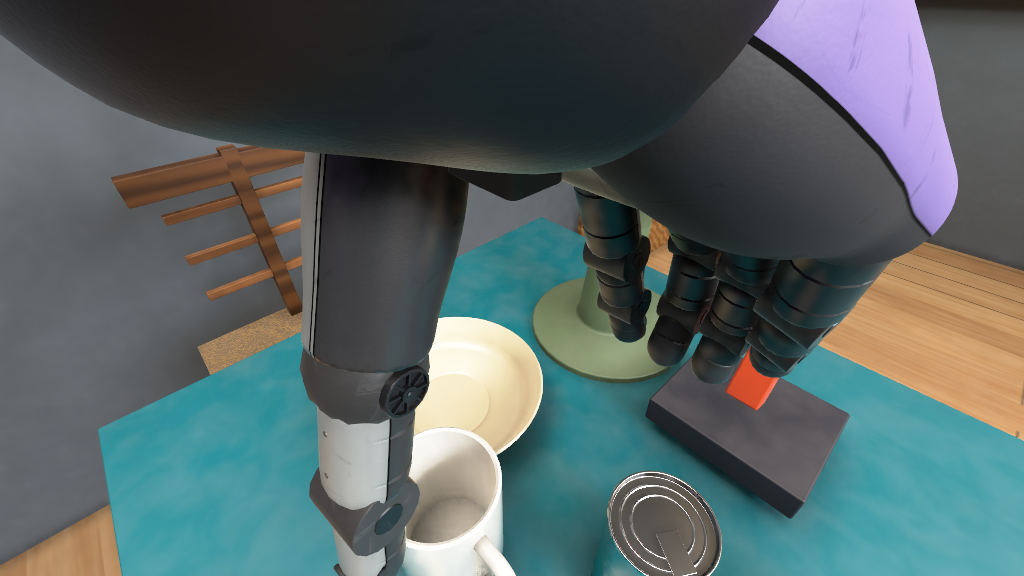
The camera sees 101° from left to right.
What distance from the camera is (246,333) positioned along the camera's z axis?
98.1 centimetres

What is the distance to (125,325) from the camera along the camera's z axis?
1.001 m

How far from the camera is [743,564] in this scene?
33.8 centimetres

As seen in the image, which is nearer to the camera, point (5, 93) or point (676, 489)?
point (676, 489)

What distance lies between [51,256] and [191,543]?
883 millimetres

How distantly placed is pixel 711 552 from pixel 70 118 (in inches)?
47.05

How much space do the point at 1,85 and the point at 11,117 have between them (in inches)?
2.05

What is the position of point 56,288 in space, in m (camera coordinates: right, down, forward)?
(-0.958, 0.001, 0.888)

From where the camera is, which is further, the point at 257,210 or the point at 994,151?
the point at 994,151

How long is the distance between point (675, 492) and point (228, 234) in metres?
1.172

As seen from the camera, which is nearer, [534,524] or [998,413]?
[534,524]

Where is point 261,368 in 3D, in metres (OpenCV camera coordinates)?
(-0.304, 0.098, 0.513)

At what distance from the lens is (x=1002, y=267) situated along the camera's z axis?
77.44 inches

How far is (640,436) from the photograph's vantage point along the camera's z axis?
43.1cm

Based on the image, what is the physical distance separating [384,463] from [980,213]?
9.533 ft

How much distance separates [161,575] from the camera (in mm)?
338

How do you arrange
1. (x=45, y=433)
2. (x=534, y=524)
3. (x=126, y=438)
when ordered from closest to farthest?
1. (x=534, y=524)
2. (x=126, y=438)
3. (x=45, y=433)

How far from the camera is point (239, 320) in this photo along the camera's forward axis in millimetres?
1181

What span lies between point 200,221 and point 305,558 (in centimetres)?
96.1

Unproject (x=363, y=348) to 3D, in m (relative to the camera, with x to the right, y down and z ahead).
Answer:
(-0.040, 0.016, 0.115)

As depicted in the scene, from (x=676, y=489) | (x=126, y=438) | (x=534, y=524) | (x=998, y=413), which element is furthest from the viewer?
(x=998, y=413)

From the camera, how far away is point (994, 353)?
154.2cm

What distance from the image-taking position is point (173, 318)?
3.493ft
